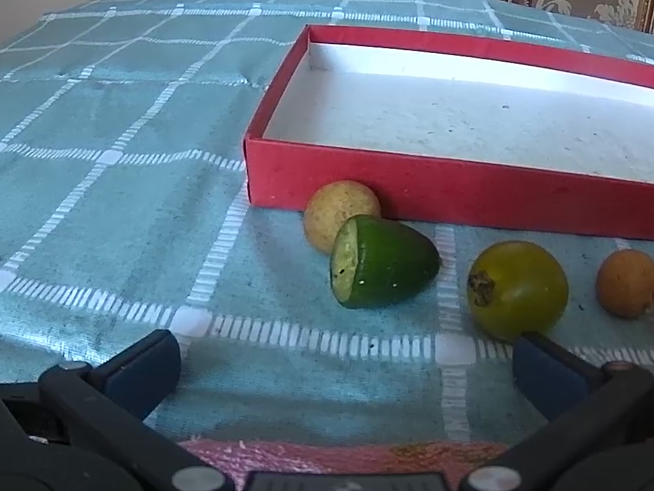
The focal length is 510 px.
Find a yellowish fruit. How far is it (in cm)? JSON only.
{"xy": [341, 216], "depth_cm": 18.5}
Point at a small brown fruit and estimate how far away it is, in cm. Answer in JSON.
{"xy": [627, 283], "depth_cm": 16.4}
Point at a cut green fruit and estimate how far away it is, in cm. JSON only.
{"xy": [382, 261], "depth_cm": 16.2}
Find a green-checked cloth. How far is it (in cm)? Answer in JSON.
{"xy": [22, 189], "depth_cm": 22.4}
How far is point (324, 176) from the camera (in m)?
0.205
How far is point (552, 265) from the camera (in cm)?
15.7
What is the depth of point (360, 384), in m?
0.148
